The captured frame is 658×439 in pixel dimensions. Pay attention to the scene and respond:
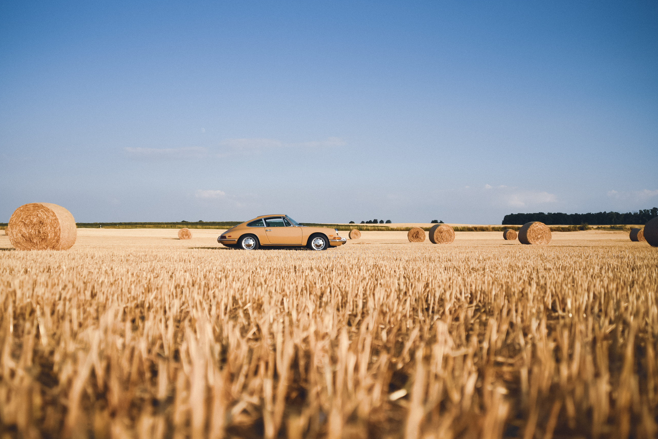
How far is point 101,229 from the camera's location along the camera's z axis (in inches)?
1781

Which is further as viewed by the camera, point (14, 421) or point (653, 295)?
point (653, 295)

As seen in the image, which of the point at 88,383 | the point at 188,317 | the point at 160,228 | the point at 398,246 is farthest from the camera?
the point at 160,228

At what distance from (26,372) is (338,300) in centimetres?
266

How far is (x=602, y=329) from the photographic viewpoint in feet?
8.99

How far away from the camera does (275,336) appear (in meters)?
2.44

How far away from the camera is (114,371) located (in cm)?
154

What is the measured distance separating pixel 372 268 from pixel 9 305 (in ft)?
16.9

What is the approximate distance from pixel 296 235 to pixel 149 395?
13434 millimetres

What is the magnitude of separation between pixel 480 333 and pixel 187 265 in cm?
529

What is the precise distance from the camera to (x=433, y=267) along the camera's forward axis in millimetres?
6927

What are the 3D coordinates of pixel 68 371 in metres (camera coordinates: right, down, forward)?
(-1.08, 0.63, 1.52)

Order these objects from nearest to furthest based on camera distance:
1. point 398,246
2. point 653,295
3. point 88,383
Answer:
1. point 88,383
2. point 653,295
3. point 398,246

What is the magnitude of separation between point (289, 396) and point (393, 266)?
5.58m

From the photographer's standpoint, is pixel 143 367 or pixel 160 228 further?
pixel 160 228

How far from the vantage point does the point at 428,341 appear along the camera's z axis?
8.20 ft

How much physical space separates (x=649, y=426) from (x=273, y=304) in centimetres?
246

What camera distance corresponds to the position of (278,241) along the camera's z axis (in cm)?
1475

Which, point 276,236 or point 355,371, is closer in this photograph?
point 355,371

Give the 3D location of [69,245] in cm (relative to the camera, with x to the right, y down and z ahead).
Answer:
(-951, 96, 1333)

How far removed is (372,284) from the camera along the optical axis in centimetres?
472

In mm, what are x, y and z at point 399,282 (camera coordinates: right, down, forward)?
(911, 823, 4996)

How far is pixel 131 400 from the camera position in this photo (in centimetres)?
152
